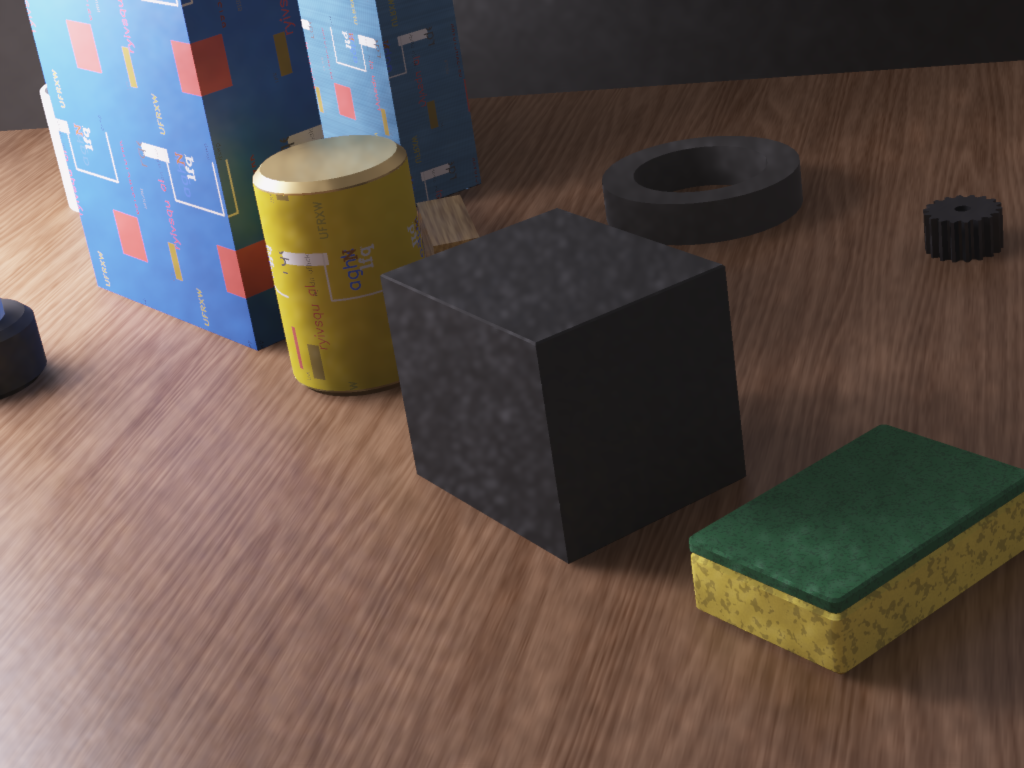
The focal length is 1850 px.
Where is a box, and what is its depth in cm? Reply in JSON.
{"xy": [568, 378], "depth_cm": 69.5}
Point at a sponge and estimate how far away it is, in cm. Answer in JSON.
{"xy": [860, 545], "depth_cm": 64.5}
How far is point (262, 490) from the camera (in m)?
0.817
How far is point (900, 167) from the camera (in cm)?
107.3
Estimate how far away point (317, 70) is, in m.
1.173
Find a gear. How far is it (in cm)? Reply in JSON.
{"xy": [963, 228], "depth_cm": 92.8}
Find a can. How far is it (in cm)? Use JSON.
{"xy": [338, 255], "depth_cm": 85.8}
